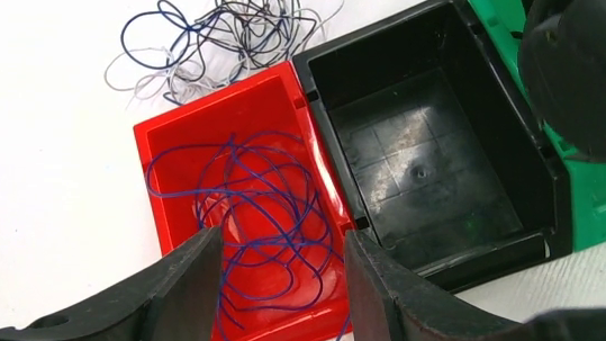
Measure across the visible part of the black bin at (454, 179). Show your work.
Actual size: about 17.9 cm
Edges: (387, 18), (494, 277)
Size in pixels = sqrt((494 - 387)^2 + (277 - 18)^2) = 280 px
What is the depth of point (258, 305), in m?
0.332
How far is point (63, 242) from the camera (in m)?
0.385
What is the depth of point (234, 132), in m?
0.339
